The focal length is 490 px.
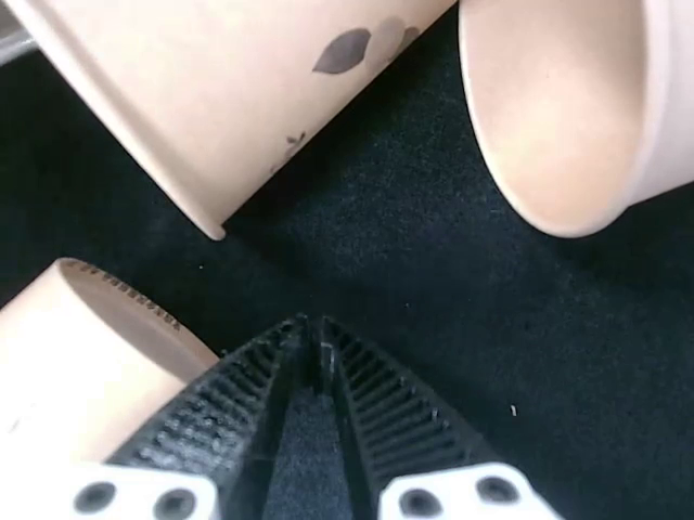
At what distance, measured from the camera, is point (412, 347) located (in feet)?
0.50

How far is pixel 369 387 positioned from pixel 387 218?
0.07m

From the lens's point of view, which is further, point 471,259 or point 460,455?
point 471,259

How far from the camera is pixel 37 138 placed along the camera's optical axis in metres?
0.17

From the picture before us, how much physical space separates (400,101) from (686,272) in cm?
10.0

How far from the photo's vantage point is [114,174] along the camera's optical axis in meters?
0.16

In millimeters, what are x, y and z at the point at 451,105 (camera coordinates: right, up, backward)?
(35, 47, -157)

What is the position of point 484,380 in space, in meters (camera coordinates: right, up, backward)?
(0.043, -0.039, -0.150)

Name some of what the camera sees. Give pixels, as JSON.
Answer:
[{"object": "open-mouthed cup", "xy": [565, 109]}, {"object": "leaf-printed cup", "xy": [217, 87]}]

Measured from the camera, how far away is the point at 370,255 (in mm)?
156

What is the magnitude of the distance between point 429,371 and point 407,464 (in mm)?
68

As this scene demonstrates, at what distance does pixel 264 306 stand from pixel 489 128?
0.09 metres

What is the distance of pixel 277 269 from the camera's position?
15.7 cm

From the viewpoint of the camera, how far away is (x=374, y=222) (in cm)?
15.7

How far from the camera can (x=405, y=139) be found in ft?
0.52

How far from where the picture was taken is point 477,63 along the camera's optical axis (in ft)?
0.48

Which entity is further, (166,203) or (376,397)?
(166,203)
